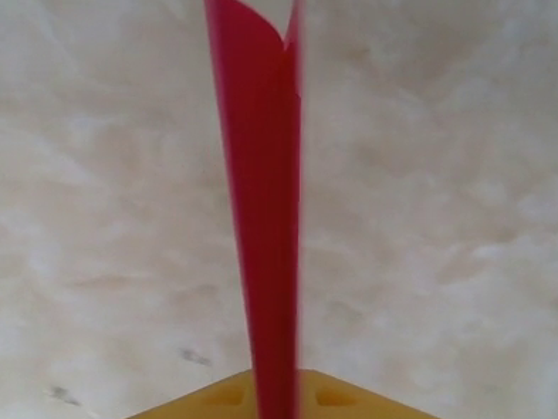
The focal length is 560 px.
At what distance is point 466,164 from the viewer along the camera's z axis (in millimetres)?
276

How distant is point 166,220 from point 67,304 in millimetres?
51

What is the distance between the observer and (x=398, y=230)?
0.265 meters

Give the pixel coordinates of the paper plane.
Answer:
(257, 193)

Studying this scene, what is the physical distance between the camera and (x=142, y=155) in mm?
231

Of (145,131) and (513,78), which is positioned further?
(513,78)

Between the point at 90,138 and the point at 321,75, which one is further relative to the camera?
the point at 321,75

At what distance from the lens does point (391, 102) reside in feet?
0.862

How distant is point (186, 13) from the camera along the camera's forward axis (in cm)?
23.4

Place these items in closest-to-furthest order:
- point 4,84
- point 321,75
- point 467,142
point 4,84
point 321,75
point 467,142

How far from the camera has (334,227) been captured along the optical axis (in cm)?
25.6

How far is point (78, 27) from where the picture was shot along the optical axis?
0.728 ft

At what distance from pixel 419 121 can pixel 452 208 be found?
0.149 feet

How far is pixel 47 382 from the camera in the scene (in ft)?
0.729

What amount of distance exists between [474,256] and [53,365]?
0.199 metres

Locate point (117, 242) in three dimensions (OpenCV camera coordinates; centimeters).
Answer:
(-6.6, 1.3, 22.9)

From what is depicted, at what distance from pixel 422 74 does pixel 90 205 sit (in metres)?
0.164

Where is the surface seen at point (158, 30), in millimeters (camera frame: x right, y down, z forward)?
(-51, -75, 231)
